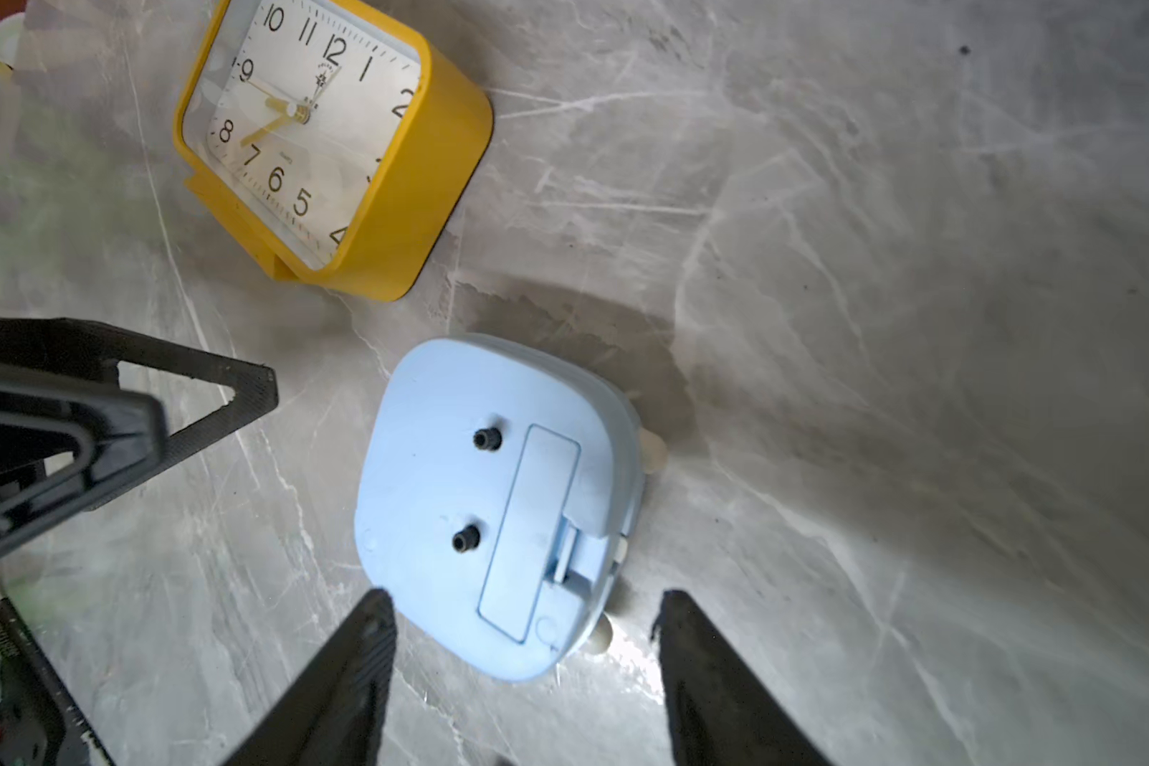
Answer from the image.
Operator: Moving the yellow alarm clock the greatest distance sideways to touch a side border, which border, right or left, would it touch?
Robot: right
Operator: If one were laid flat on top of the other, which could end up completely hidden from above, the rectangular battery cover located at (530, 523) or the yellow alarm clock?
Robot: the rectangular battery cover
Operator: Of the two upright gridlines in a rule-of-thirds overlay, which one, left or right, is closer to the yellow alarm clock?
Robot: left
